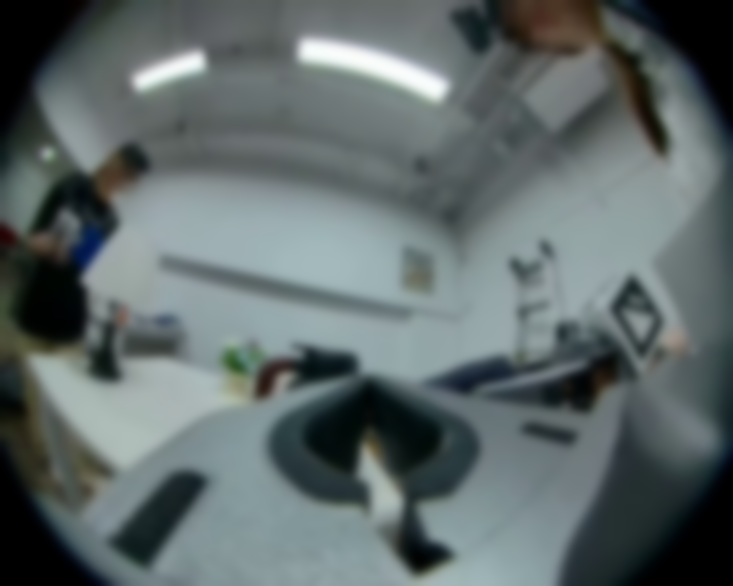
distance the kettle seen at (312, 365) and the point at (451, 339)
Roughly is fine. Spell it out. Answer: seven feet
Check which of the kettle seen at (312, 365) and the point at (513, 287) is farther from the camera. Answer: the point at (513, 287)
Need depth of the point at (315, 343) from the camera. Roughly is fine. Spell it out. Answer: five feet
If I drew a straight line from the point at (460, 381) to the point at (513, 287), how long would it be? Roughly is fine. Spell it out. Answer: six feet
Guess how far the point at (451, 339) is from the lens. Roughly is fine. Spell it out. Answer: seven feet
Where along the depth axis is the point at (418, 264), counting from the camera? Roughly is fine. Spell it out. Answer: seven feet
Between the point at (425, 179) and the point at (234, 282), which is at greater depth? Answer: the point at (425, 179)
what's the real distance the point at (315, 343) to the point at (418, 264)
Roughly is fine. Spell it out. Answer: five feet
